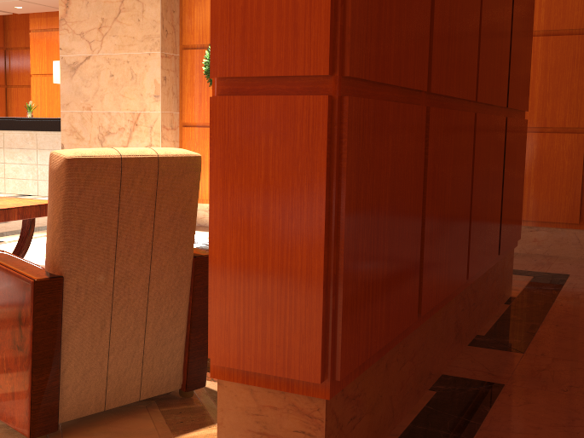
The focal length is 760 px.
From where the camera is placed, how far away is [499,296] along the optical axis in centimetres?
447

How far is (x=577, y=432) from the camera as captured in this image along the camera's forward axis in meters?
2.67

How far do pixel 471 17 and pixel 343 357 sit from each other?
5.68 feet

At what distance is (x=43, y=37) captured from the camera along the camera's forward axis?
13.6 metres

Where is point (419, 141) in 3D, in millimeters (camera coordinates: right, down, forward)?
(429, -262, 2558)

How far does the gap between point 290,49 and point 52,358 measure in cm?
124

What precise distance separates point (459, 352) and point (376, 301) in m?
1.48

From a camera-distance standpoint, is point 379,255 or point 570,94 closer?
point 379,255

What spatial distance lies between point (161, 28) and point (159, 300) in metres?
5.48

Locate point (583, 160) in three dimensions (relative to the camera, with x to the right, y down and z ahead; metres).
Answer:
(2.42, -0.49, 6.37)

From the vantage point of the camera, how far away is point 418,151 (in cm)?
255

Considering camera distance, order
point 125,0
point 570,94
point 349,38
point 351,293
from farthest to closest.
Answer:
point 125,0 > point 570,94 > point 351,293 > point 349,38

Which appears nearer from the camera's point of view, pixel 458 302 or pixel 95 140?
pixel 458 302

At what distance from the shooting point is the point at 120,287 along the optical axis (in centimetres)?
252

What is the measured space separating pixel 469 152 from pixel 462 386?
990 millimetres

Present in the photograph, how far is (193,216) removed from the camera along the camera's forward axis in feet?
8.81

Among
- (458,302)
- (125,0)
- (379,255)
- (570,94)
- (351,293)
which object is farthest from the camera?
(125,0)

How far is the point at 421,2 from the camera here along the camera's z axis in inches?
96.9

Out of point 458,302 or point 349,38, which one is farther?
point 458,302

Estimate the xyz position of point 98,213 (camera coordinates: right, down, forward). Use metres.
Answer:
(-0.62, -0.02, 2.39)

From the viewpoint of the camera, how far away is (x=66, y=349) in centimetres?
242

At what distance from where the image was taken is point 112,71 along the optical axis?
7882mm

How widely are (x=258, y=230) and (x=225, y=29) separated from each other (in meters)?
0.54
